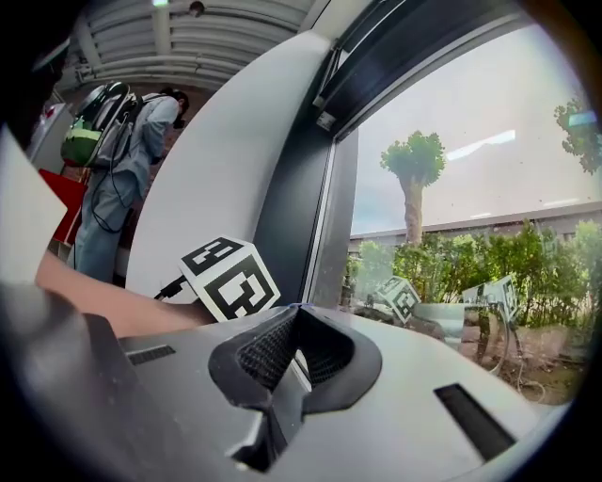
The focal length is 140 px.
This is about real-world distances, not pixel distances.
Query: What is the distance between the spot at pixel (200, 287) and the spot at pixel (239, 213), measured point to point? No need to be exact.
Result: ~9 in
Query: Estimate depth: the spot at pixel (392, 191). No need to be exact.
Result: ~9 in
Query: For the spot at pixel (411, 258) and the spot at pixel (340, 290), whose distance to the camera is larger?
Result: The spot at pixel (340, 290)
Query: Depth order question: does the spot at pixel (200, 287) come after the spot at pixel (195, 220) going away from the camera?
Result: No
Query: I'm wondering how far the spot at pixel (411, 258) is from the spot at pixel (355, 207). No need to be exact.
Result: ~6 in
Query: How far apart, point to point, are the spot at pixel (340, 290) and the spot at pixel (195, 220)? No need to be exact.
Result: ~13 in
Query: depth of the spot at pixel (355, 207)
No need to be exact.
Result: ~11 in
